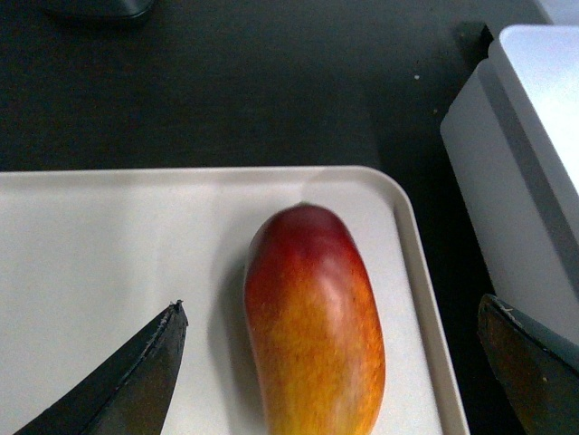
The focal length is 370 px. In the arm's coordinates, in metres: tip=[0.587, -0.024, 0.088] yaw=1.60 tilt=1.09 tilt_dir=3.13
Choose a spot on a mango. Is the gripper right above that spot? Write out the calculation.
Mango: pixel (314, 330)
Where the gripper would land: (313, 347)
Error right in the picture ≈ 0.000 m
Error up in the picture ≈ 0.006 m
Picture right, in the arm's axes = (cos(yaw), sin(yaw)) = (cos(1.60), sin(1.60)) = (-0.029, 1.000)
Picture up, in the arm's axes = (-sin(yaw), cos(yaw)) = (-1.000, -0.029)
Move = error right × picture right + error up × picture up = 0.000 × (-0.029, 1.000) + 0.006 × (-1.000, -0.029) = (-0.006, 0.000) m
Target = tip + move = (0.587, -0.024) + (-0.006, 0.000) = (0.581, -0.024) m
Length of the move = √((-0.006)² + 0.000²) = 0.006 m
Lined up (within 0.02 m)? 0.006 < 0.02, so yes
